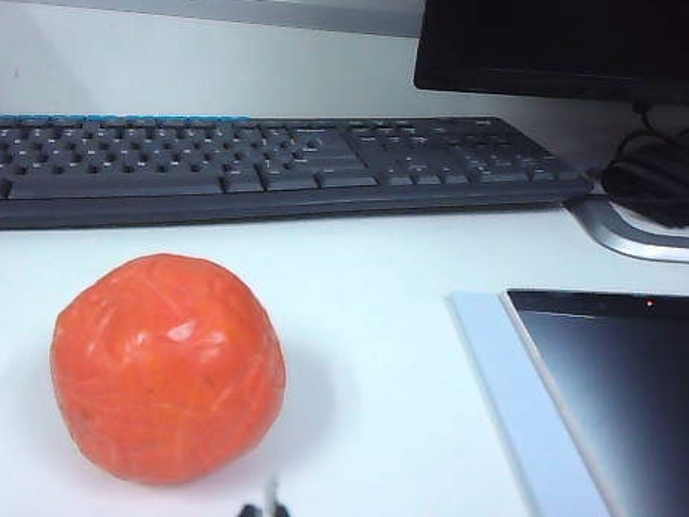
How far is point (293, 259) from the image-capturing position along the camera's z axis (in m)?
0.368

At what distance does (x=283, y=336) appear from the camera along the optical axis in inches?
12.10

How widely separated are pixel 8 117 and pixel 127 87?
13.2 centimetres

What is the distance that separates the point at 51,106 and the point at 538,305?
0.435 meters

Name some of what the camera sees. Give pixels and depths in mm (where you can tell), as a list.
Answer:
- black keyboard (217, 165): 412 mm
- mirror (680, 435)

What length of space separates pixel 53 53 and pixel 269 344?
17.00 inches

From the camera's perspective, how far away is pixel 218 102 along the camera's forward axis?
0.578 meters

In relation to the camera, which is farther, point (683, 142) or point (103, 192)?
point (683, 142)

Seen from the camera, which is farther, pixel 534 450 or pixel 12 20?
pixel 12 20

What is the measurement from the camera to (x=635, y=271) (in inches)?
15.80

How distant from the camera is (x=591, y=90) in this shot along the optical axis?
0.415m

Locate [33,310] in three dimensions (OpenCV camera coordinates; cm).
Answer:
(-14.0, 2.3, 30.4)

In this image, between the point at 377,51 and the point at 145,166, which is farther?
the point at 377,51

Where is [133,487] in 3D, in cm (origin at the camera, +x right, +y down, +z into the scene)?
(-7.0, 7.7, 22.7)

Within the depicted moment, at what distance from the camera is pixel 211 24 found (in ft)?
1.790

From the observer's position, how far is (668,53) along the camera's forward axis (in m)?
0.404

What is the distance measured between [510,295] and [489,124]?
0.224 meters

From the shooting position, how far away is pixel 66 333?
206mm
